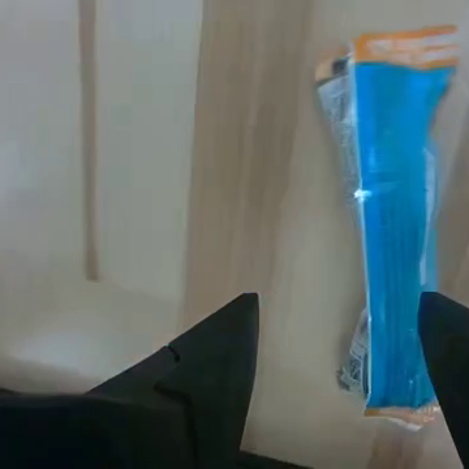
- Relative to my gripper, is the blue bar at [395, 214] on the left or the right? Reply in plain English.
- The blue bar at [395, 214] is positioned to the gripper's right.
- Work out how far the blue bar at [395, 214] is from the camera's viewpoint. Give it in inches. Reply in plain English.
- From where the picture was taken, the blue bar at [395, 214] is about 4.9 inches away.
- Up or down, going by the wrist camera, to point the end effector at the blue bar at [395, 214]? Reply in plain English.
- In my own camera frame, to point at the blue bar at [395, 214] I have to go up.
